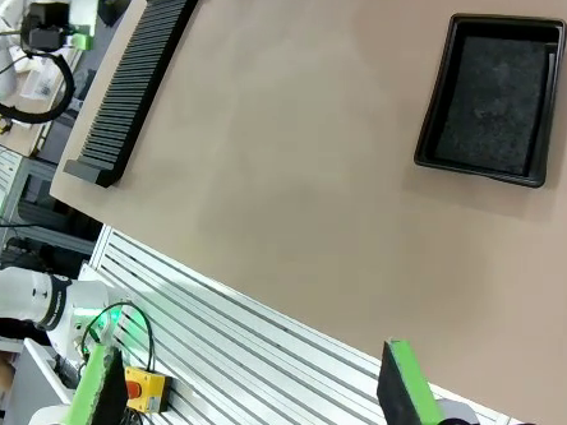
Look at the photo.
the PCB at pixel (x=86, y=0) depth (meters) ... 0.663
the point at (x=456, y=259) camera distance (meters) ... 0.434
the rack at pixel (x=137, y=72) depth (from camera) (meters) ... 0.899
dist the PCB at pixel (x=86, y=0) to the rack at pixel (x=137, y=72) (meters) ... 0.244
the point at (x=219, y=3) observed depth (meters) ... 0.829
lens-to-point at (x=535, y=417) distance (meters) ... 0.340
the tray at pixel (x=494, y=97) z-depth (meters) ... 0.440
